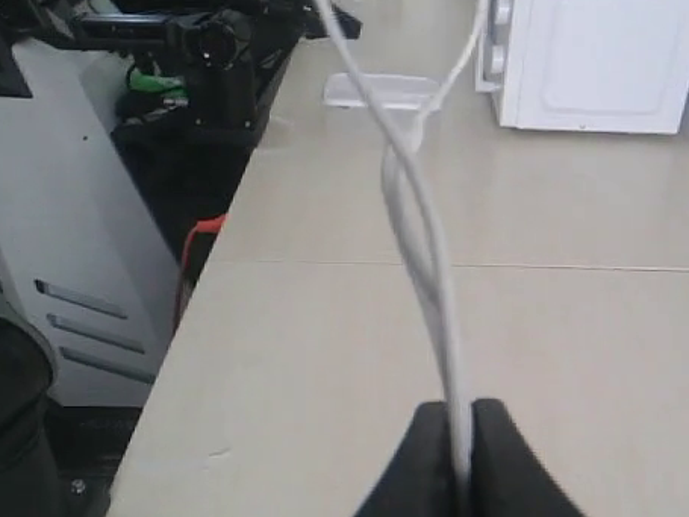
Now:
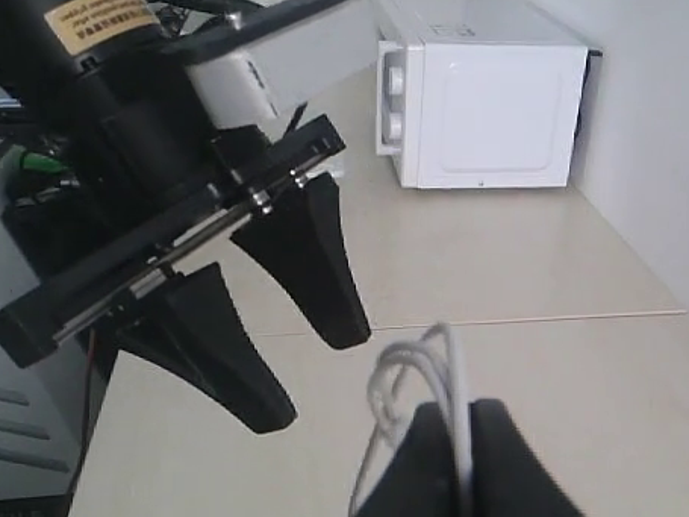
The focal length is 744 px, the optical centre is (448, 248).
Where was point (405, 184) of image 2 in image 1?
[503, 123]
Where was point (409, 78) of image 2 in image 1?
[516, 6]
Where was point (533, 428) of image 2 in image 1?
[618, 379]
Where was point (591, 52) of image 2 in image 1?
out of view
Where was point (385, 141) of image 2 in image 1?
[485, 77]
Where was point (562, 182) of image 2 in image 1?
[673, 129]
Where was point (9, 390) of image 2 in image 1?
[112, 302]
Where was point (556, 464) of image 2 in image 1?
[640, 419]
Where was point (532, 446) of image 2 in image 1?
[615, 398]
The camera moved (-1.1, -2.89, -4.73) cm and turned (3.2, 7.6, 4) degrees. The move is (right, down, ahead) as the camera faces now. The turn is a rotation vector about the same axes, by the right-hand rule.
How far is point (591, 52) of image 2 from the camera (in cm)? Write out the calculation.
Match in image 1: out of view, so can't triangulate
Depth ≈ 126.9 cm
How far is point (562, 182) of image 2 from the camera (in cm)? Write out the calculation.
Match in image 1: (673, 129)
Lens distortion: small
With the camera's turn undone = (673, 129) rotated by (-3.2, -7.6, -4) degrees = (561, 163)
Shift in y = 163 − 182 = -19 px
Pixels from centre = 163 − 248 = -85 px
Depth = (focal length × move down − pixels from centre × move ahead) / shift = (744 × (-2.89) − (-85) × (-4.73)) / (-19) = (-2150.16 − 402.05) / (-19) = -2552.21 / (-19) = 134.3 cm
